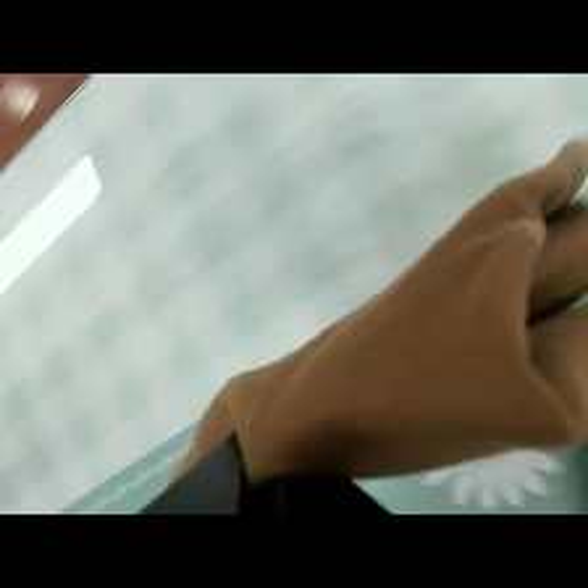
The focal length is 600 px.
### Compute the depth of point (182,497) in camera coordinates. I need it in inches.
Roughly 5.4 in.

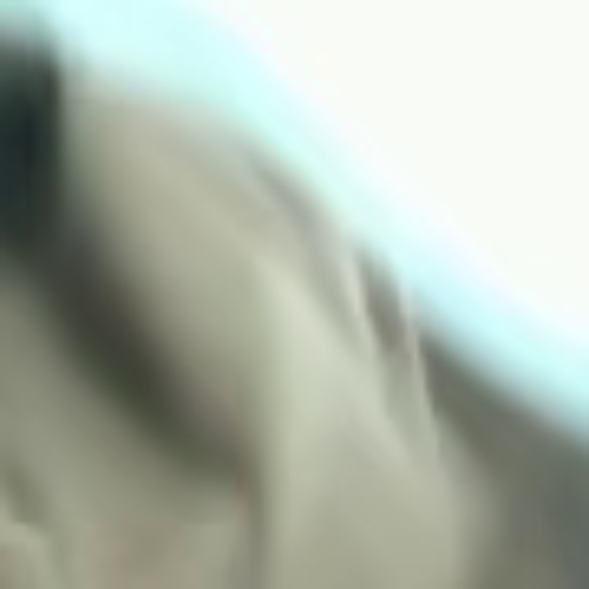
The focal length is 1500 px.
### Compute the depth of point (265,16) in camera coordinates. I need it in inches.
Roughly 12.0 in.

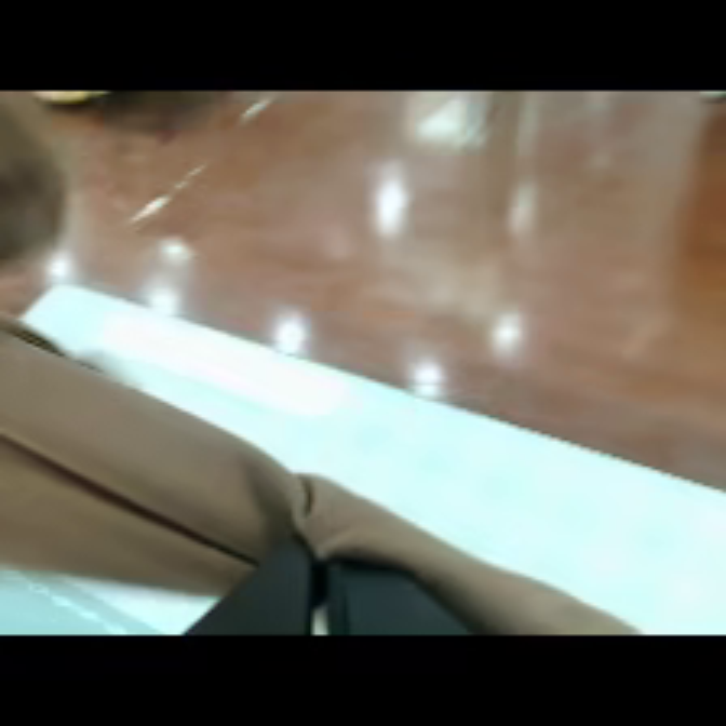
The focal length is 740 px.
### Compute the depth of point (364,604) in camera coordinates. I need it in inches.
Roughly 5.7 in.

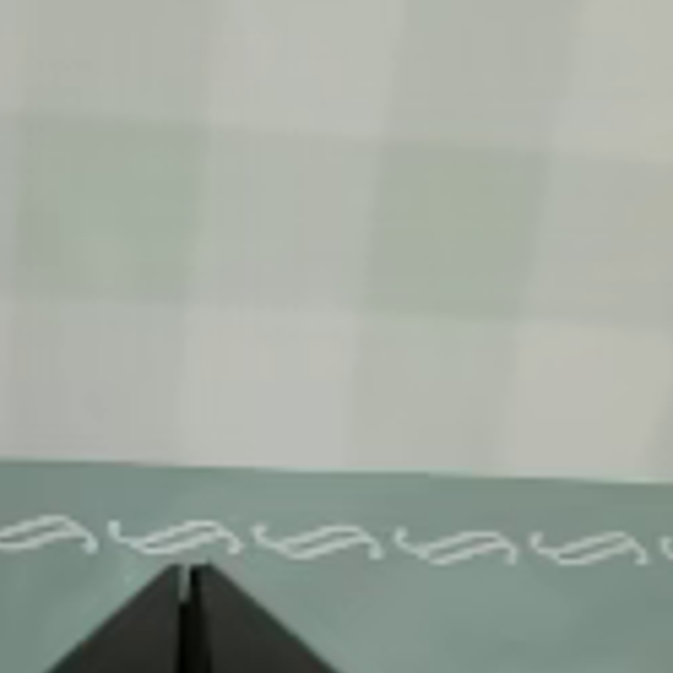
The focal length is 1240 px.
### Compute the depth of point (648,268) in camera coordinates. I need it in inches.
Roughly 12.9 in.

